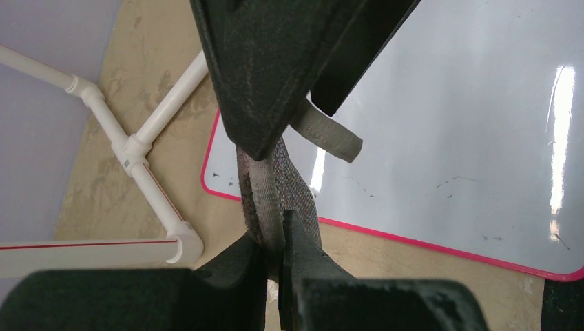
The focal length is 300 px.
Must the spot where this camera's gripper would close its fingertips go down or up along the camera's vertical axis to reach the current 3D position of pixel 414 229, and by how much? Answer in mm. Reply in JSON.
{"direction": "down", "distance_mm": 37}

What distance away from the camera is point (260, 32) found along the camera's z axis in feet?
0.211

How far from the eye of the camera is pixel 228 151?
0.404 meters

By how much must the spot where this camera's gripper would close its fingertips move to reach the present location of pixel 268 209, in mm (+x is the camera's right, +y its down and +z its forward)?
(-1, -12, -58)

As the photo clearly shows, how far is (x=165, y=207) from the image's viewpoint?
399 mm

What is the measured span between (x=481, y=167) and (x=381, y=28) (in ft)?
0.740

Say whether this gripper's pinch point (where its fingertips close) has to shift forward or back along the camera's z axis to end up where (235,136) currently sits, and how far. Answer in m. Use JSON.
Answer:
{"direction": "back", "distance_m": 0.068}

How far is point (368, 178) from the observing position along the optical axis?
12.62 inches

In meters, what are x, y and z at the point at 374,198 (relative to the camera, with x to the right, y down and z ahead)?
(0.083, 0.033, 0.314)

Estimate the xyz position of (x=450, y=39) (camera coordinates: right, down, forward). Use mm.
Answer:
(164, -137, 313)

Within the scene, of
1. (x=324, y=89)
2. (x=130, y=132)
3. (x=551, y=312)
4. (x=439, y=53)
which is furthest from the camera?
(x=130, y=132)

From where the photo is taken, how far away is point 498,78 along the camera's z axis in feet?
0.943

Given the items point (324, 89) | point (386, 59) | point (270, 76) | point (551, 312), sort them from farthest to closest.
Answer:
point (386, 59), point (551, 312), point (324, 89), point (270, 76)

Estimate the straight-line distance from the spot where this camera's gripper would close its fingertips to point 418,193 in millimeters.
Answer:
199

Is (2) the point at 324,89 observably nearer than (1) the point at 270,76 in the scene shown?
No

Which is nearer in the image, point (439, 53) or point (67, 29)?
point (439, 53)

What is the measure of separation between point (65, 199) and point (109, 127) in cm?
18.2

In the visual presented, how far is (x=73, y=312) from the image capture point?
0.101 ft

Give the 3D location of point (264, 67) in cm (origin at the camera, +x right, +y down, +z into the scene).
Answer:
(-0.7, -2.3, 6.7)

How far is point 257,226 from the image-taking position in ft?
0.313

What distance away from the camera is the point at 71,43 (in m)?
0.523

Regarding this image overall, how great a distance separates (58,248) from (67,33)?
0.469 m

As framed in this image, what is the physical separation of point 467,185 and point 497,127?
6.3 cm

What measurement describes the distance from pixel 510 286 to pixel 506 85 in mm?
186

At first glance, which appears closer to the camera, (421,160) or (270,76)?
(270,76)

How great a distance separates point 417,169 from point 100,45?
2.016ft

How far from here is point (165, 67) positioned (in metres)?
0.491
